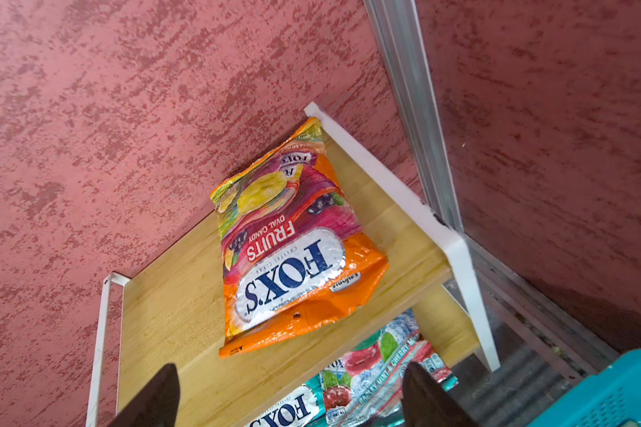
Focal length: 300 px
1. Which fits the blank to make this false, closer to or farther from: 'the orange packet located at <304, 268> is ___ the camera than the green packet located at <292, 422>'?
farther from
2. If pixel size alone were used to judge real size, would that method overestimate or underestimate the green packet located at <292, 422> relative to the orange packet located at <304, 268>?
underestimate
